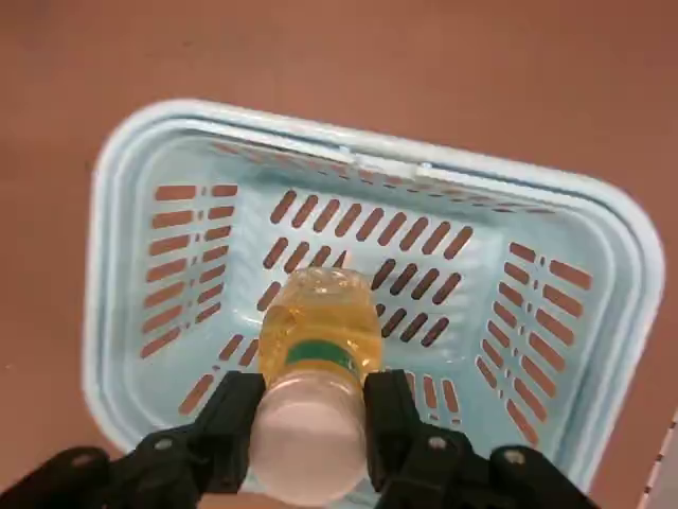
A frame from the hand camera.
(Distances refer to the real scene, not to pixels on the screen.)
point (58, 198) ↔ point (14, 339) distance = 17.7 centimetres
point (594, 329) distance to camera = 24.3 centimetres
nearest to cam (point (250, 183)|point (155, 198)) = point (155, 198)
point (81, 239) vs point (309, 163) closest = point (309, 163)
d(point (155, 198), point (250, 183)) = 14.2 centimetres
depth of point (14, 339) = 46.3 centimetres
est. distance point (81, 239) to point (594, 329) = 47.3 centimetres
point (58, 198) observed depth = 42.6 centimetres
